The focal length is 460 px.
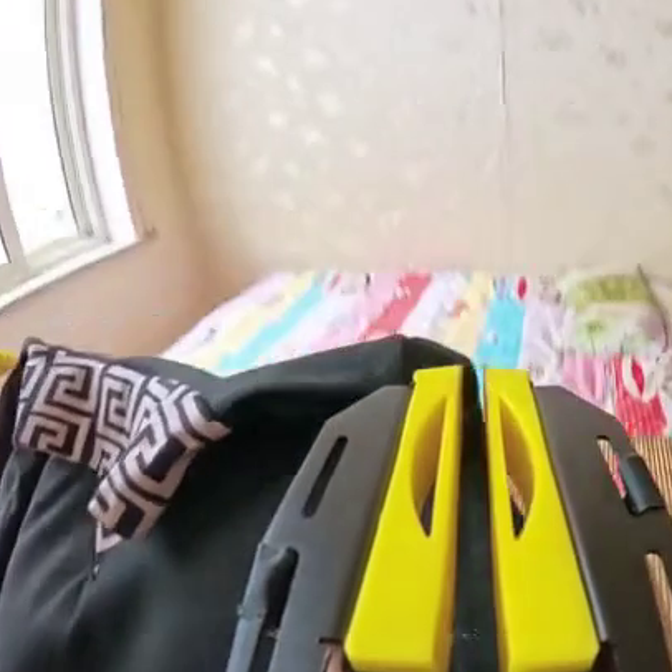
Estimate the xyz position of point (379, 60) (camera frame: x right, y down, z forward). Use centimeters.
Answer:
(10.3, -97.3, 151.4)

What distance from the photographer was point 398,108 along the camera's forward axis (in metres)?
1.554

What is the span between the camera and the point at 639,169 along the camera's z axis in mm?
1243

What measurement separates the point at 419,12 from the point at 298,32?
1.529 ft

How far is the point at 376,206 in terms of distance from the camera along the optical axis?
1.731m

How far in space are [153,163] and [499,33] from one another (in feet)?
4.774

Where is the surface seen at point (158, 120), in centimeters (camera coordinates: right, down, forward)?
(-81.6, -93.3, 192.5)

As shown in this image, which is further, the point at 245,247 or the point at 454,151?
the point at 245,247

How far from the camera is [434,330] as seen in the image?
51.01 inches

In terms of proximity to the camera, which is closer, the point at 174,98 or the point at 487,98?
the point at 487,98

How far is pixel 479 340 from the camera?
47.82 inches

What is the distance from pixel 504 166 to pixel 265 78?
0.990 metres

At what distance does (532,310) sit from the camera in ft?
4.317

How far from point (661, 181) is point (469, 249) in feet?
2.347

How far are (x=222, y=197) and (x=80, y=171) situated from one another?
2.121 feet

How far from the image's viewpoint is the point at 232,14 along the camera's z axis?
167.3cm

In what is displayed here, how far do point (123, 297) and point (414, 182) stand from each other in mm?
1223

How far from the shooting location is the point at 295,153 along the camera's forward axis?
1797 mm

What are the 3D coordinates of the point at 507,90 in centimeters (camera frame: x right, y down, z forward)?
(51.4, -82.7, 136.0)

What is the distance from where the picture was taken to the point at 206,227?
213.0 centimetres

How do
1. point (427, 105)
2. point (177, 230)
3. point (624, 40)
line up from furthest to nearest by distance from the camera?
1. point (177, 230)
2. point (427, 105)
3. point (624, 40)

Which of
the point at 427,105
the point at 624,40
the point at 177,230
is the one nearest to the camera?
the point at 624,40

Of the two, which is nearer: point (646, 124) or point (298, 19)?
point (646, 124)
